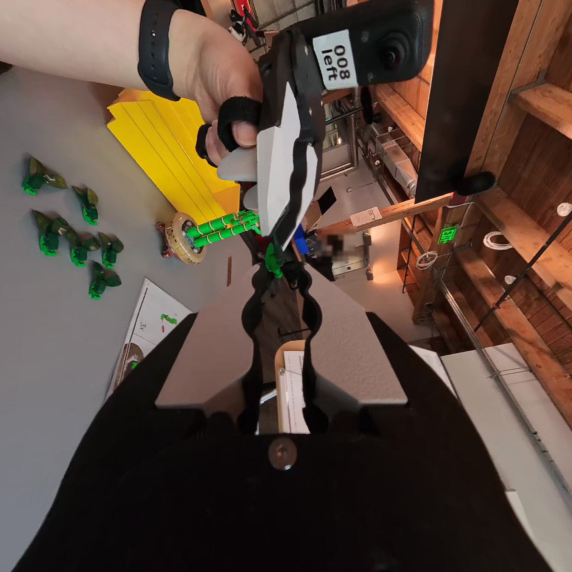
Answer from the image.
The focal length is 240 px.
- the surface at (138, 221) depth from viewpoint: 42 centimeters
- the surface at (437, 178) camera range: 318 centimeters
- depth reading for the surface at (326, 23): 17 centimeters
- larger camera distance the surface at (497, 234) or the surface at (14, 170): the surface at (497, 234)
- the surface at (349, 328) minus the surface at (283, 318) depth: -400 centimeters
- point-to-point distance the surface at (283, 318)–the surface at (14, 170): 389 centimeters
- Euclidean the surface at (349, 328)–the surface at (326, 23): 22 centimeters
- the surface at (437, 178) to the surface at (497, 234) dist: 108 centimeters
